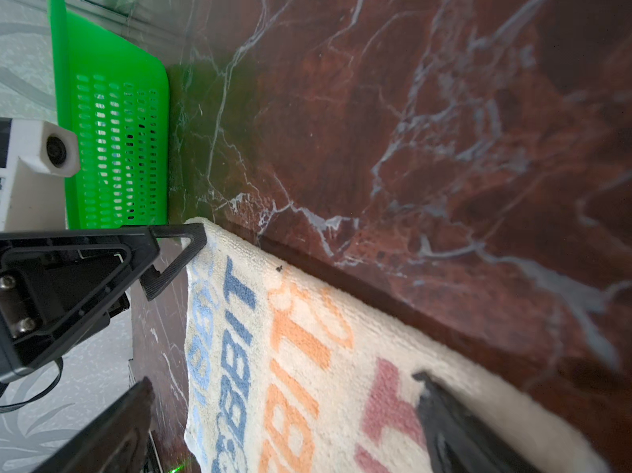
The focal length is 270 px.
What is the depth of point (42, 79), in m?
0.494
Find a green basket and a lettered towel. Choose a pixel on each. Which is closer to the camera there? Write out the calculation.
Green basket: pixel (113, 88), depth ≈ 24.8 cm
Lettered towel: pixel (304, 390), depth ≈ 14.2 cm
Compare the depths: 14.2 < 24.8
Closer to the camera: lettered towel
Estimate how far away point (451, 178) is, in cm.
8.6
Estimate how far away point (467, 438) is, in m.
0.069
